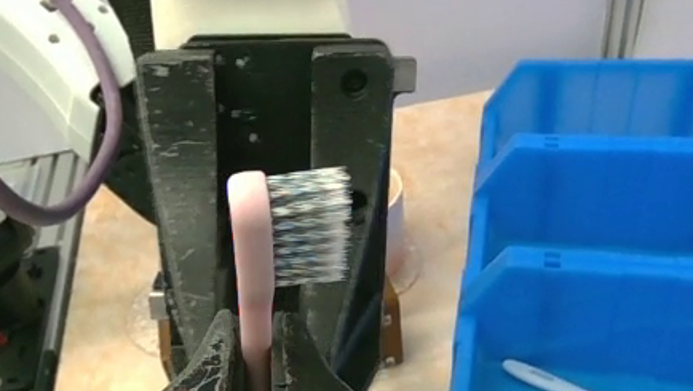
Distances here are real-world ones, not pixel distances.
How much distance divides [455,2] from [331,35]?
750mm

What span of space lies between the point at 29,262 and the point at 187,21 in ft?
1.992

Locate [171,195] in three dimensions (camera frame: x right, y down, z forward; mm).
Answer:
(-47, 0, 183)

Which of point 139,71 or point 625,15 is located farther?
point 625,15

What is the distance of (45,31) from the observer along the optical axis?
336 millimetres

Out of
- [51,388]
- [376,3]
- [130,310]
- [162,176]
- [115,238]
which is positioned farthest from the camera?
[376,3]

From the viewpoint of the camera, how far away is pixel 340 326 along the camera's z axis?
195mm

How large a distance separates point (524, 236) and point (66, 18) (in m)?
0.479

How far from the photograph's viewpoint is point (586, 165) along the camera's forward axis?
0.624 meters

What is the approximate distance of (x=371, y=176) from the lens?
7.76 inches

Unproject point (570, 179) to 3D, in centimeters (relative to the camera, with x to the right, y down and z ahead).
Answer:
(19.8, -1.3, 63.5)

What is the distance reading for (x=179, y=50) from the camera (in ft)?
0.634

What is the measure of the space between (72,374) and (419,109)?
533 mm

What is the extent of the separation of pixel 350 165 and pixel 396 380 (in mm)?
414

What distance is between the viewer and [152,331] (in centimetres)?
64.3

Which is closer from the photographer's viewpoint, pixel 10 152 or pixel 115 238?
pixel 115 238

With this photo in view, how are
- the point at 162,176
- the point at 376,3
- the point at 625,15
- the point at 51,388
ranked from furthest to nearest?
the point at 625,15
the point at 376,3
the point at 51,388
the point at 162,176

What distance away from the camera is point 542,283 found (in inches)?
20.26

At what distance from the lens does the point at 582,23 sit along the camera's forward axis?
0.962 meters

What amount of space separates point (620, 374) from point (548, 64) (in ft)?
1.087

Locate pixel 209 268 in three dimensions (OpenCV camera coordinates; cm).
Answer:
(-3.6, 1.9, 17.6)

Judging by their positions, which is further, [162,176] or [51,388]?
[51,388]

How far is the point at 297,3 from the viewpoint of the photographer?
202mm
